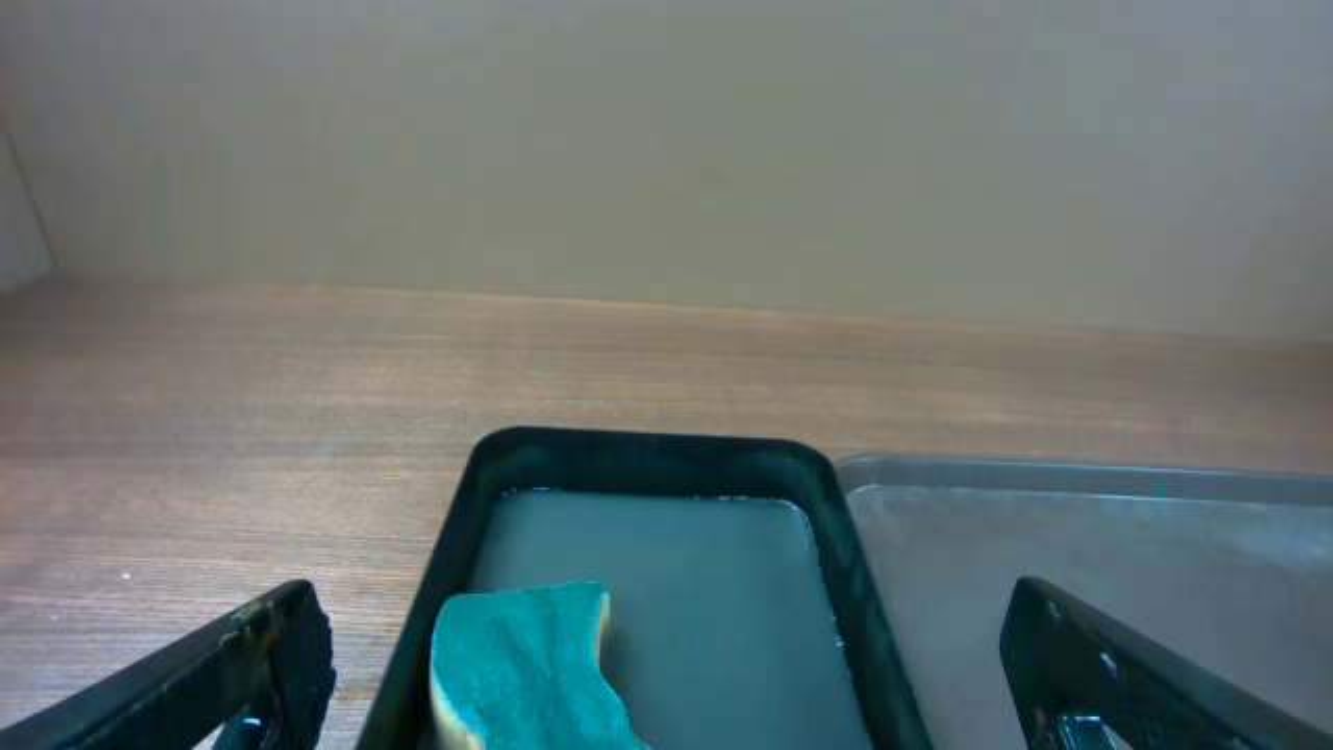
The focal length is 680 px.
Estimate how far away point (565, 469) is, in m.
0.37
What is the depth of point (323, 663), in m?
0.10
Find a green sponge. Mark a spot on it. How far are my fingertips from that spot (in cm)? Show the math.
Where the fingertips would meet: pixel (660, 616), depth ≈ 9.5 cm
Green sponge: pixel (525, 696), depth ≈ 23.6 cm
Forward = object depth − fingertip depth = 23.6 − 9.5 = 14.1 cm
Right of the fingertips ≈ -4.9 cm
Down from the fingertips ≈ 7.9 cm
Straight-line distance = √(forward² + right² + down²) = √(14.1² + (-4.9)² + 7.9²) = 16.9 cm
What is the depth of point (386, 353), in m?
0.51
